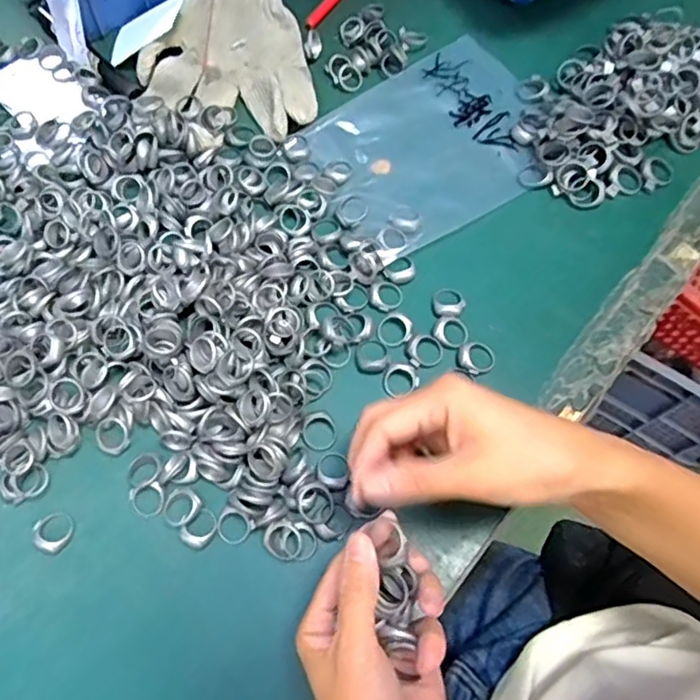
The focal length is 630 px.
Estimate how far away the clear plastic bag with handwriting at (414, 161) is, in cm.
48.8
